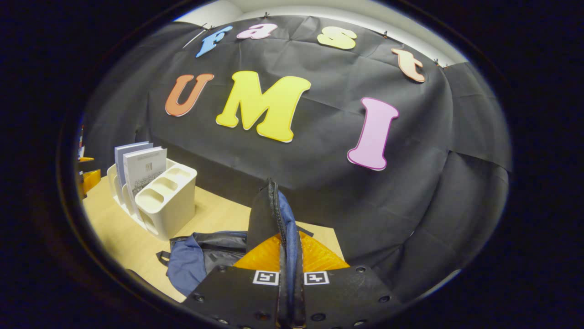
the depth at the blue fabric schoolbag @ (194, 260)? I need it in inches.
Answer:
10.5
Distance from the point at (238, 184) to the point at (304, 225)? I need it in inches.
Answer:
13.8
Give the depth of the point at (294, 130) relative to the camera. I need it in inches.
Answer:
20.4
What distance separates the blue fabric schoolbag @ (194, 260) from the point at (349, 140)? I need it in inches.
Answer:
25.1
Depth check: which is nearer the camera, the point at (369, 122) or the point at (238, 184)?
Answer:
point at (369, 122)
